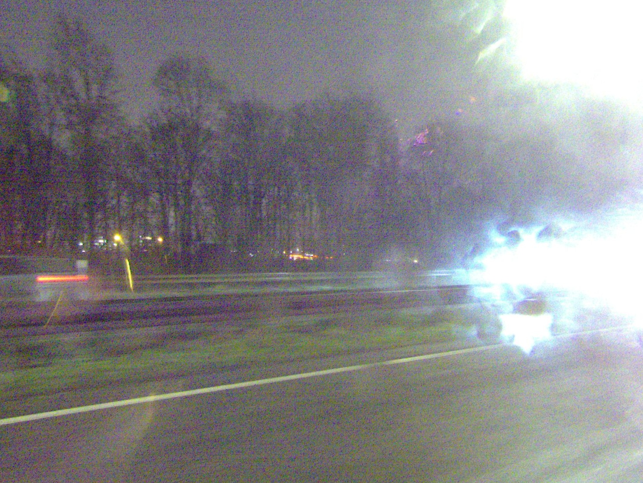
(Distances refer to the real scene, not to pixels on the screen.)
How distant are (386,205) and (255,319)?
29.2 metres

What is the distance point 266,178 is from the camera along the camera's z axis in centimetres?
2684

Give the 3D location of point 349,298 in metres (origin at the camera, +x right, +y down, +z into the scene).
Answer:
(0.47, 0.91, 7.20)

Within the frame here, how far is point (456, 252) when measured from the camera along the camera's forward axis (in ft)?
93.1

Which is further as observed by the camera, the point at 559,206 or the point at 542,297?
the point at 559,206

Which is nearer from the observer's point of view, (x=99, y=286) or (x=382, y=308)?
(x=382, y=308)

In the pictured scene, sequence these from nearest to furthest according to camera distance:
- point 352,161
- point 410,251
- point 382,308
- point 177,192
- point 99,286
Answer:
point 382,308
point 99,286
point 352,161
point 410,251
point 177,192

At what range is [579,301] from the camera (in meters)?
10.9

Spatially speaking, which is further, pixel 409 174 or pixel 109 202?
pixel 409 174

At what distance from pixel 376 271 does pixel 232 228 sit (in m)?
8.23

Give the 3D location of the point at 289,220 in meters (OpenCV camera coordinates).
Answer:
(-1.79, -1.09, 23.66)

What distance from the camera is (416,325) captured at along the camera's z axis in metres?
7.63

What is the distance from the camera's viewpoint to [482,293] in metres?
8.99

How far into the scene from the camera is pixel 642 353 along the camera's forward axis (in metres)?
6.29

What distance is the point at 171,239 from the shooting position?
20.6 m

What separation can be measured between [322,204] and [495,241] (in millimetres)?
17588

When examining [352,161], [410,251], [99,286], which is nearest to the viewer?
[99,286]

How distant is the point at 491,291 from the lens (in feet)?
30.0

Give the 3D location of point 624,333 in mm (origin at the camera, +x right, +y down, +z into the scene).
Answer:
(5434, 1584, 7846)

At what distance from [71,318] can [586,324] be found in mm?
8952

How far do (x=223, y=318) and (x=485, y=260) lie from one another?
27.0 metres

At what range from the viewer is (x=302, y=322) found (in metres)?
7.61

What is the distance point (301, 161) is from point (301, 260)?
6.18 meters
